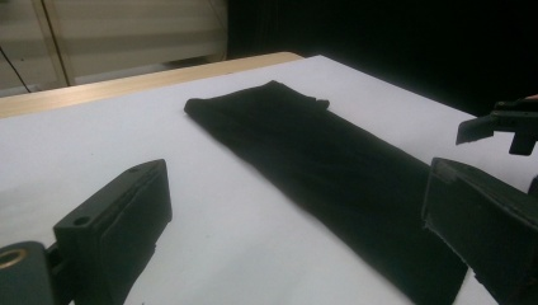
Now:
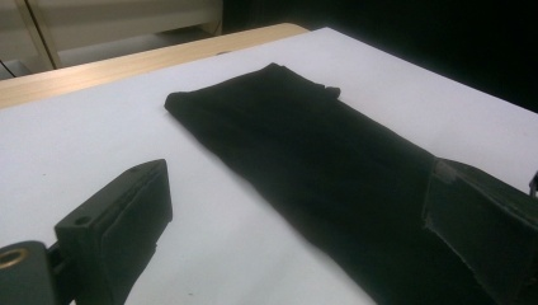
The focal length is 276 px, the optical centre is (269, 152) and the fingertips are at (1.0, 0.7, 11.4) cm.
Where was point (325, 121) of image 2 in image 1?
[316, 124]
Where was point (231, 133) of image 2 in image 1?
[239, 130]
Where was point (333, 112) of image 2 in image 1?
[324, 119]
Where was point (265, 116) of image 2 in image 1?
[267, 119]
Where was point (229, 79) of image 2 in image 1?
[236, 91]
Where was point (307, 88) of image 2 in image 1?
[301, 99]
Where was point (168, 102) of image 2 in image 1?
[187, 106]
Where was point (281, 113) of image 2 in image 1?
[279, 117]
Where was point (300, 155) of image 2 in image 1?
[295, 148]
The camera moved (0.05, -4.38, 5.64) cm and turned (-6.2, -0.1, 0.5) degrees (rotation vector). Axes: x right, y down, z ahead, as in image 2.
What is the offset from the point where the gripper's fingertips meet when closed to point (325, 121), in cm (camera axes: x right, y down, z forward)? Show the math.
Same point in image 1: (316, 124)
Lens distortion: small
Corrected for the turn = (316, 124) rotated by (6.2, 0.1, -0.5) degrees = (317, 93)
Shift in y = 93 − 121 = -28 px
Pixels from centre = 93 − 152 = -59 px
Depth = (focal length × move down − pixels from centre × move ahead) ÷ shift = (276 × (-4.38) − (-59) × 5.64) ÷ (-28) = (-1208.88 − (-332.76)) ÷ (-28) = -876.12 ÷ (-28) = 31.3 cm
Right of the camera = (x − centre x) × depth ÷ focal length = (325 − 269) × 31.3 ÷ 276 = 6.4 cm
Down from the camera = (y − centre y) × depth ÷ focal length = (121 − 152) × 31.3 ÷ 276 = -3.5 cm
Offset = (right, down, depth) − fingertips = (6.4, -3.5, 31.3) − (1.0, 0.7, 11.4) = (5.4, -4.2, 19.9) cm
Would closing now pinch that exact spot? no
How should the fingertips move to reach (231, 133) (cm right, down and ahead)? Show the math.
Same point in image 1: (239, 130)
Lens distortion: small
Corrected for the turn = (239, 130) rotated by (6.2, 0.1, -0.5) degrees = (239, 100)
Shift in y = 100 − 133 = -33 px
Pixels from centre = 100 − 152 = -52 px
Depth = (focal length × move down − pixels from centre × move ahead) ÷ shift = (276 × (-4.38) − (-52) × 5.64) ÷ (-33) = (-1208.88 − (-293.28)) ÷ (-33) = -915.6 ÷ (-33) = 27.7 cm
Right of the camera = (x − centre x) × depth ÷ focal length = (231 − 269) × 27.7 ÷ 276 = -3.8 cm
Down from the camera = (y − centre y) × depth ÷ focal length = (133 − 152) × 27.7 ÷ 276 = -1.9 cm
Offset = (right, down, depth) − fingertips = (-3.8, -1.9, 27.7) − (1.0, 0.7, 11.4) = (-4.8, -2.6, 16.3) cm
Would closing now pinch that exact spot? no
